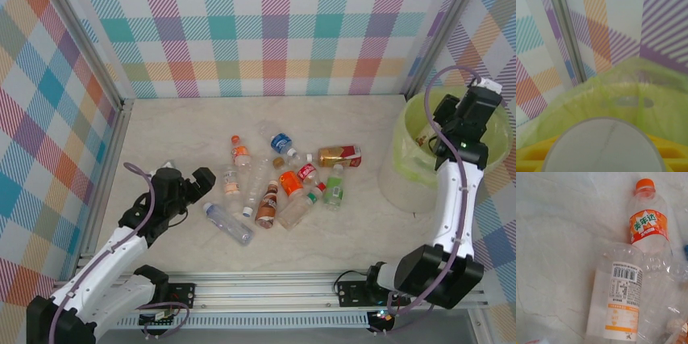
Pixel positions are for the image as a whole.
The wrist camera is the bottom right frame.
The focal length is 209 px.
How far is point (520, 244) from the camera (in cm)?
21.7
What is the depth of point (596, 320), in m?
0.223
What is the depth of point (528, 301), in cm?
21.3
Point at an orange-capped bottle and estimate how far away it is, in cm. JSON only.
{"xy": [648, 224], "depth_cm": 28.3}
